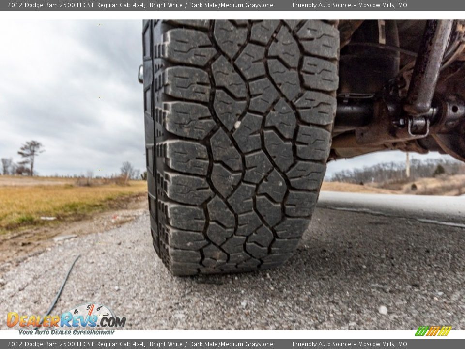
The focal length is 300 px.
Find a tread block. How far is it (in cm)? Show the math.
Pixel: (188, 119)
Edges: (163, 113), (214, 126)
Span in pixels = √((214 - 163)² + (126 - 113)²) = 53 px
Real span ≈ 6.6 cm
Distance = focal length × real span / span in pixels = 300 × 6.6 / 53 = 37.4 cm
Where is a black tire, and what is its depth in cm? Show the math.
Pixel: (236, 138)
Edges: (214, 272), (255, 22)
Span in pixels = √((255 - 214)² + (272 - 22)²) = 253 px
Real span ≈ 33.3 cm
Distance = focal length × real span / span in pixels = 300 × 33.3 / 253 = 39.5 cm
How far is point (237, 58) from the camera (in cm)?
37.7
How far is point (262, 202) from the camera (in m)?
0.425
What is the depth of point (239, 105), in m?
0.386
